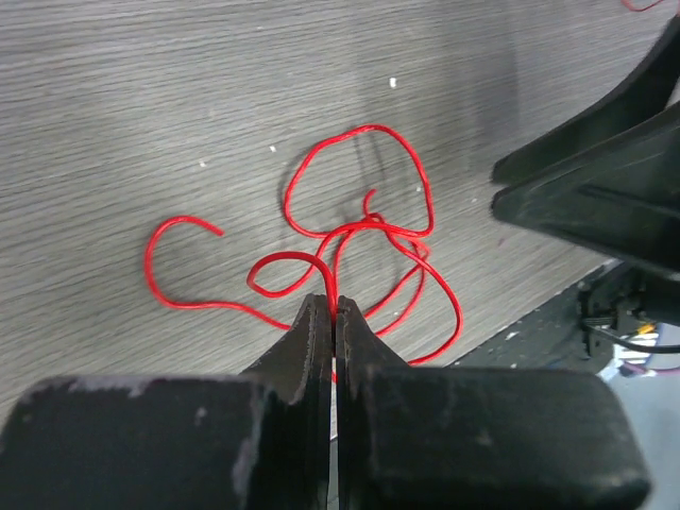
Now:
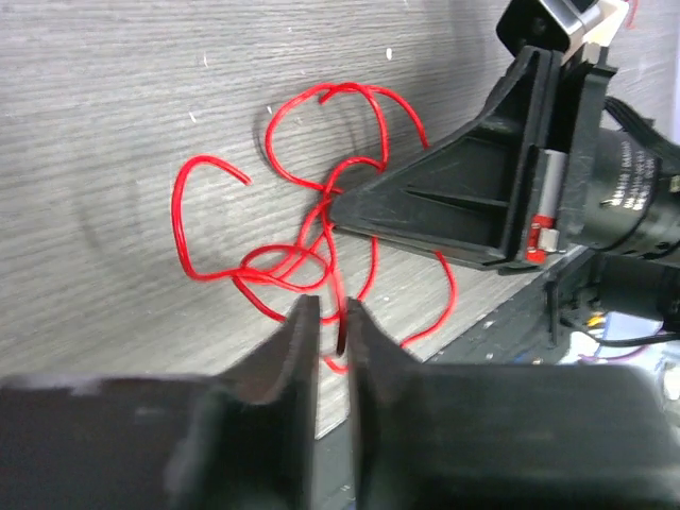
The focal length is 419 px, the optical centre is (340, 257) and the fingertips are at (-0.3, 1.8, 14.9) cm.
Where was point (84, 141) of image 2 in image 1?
[111, 192]
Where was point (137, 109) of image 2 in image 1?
[154, 161]
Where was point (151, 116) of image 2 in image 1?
[166, 165]
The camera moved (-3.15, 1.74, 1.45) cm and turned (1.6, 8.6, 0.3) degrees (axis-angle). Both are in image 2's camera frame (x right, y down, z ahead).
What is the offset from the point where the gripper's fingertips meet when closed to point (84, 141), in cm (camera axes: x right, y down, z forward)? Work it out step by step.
In image 1: (111, 192)
Lens distortion: small
Corrected for the turn = (111, 192) rotated by (-1.6, -8.6, -0.3) degrees = (22, 199)
Disparity in x = 22 − 84 = -62 px
Pixels from centre = 22 − 340 = -318 px
Depth = (focal length × move right − pixels from centre × move ahead) / disparity = (419 × (-3.15) − (-318) × 1.45) / (-62) = (-1319.85 − (-461.1)) / (-62) = -858.75 / (-62) = 13.9 cm
Right of the camera = (x − centre x) × depth / focal length = (84 − 340) × 13.9 / 419 = -8.5 cm
Down from the camera = (y − centre y) × depth / focal length = (141 − 257) × 13.9 / 419 = -3.8 cm
Offset = (right, down, depth) − fingertips = (-8.5, -3.8, 13.9) − (-0.3, 1.8, 14.9) = (-8.2, -5.6, -1.0) cm
Would closing now pinch that exact spot? no
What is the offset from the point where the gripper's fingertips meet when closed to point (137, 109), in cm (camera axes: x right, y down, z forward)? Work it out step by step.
In image 1: (154, 161)
Lens distortion: small
Corrected for the turn = (154, 161) rotated by (-1.6, -8.6, -0.3) degrees = (74, 167)
Disparity in x = 74 − 137 = -63 px
Pixels from centre = 74 − 340 = -266 px
Depth = (focal length × move right − pixels from centre × move ahead) / disparity = (419 × (-3.15) − (-266) × 1.45) / (-63) = (-1319.85 − (-385.7)) / (-63) = -934.15 / (-63) = 14.8 cm
Right of the camera = (x − centre x) × depth / focal length = (137 − 340) × 14.8 / 419 = -7.2 cm
Down from the camera = (y − centre y) × depth / focal length = (109 − 257) × 14.8 / 419 = -5.2 cm
Offset = (right, down, depth) − fingertips = (-7.2, -5.2, 14.8) − (-0.3, 1.8, 14.9) = (-6.9, -7.0, -0.1) cm
Would closing now pinch that exact spot? no
